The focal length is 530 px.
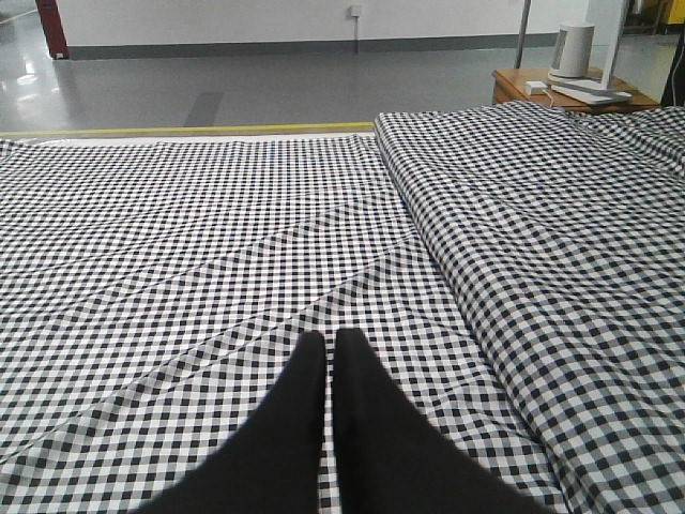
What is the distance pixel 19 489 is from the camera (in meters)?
0.559

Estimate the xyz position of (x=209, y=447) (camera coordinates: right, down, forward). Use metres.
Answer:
(-0.139, 0.240, 0.606)

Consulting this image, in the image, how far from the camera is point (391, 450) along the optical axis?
0.236 feet

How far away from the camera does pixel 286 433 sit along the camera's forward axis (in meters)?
0.076

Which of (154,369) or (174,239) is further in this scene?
(174,239)

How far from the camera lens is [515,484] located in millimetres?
557

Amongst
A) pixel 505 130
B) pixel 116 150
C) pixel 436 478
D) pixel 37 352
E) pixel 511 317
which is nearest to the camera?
pixel 436 478

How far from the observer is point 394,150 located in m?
1.213

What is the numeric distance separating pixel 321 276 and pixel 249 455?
2.695 feet

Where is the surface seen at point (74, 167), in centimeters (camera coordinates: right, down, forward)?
(-63.2, -17.0, 130.9)

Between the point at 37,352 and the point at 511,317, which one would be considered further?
the point at 37,352

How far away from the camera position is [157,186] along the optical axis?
1209mm

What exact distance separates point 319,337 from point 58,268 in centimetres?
95.5

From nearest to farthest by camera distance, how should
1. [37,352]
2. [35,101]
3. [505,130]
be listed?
[37,352] → [505,130] → [35,101]

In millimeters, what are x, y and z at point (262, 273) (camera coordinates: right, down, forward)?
(-117, 64, 903)

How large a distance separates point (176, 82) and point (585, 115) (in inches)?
122.76

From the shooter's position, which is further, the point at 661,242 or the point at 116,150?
the point at 116,150

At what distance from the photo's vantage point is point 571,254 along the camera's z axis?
0.784 metres

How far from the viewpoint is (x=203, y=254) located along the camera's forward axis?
0.957m

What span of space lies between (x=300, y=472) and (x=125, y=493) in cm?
58.9

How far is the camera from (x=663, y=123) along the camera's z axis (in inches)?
54.20

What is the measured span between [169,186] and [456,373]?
2.604ft

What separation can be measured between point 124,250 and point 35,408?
37.3 centimetres
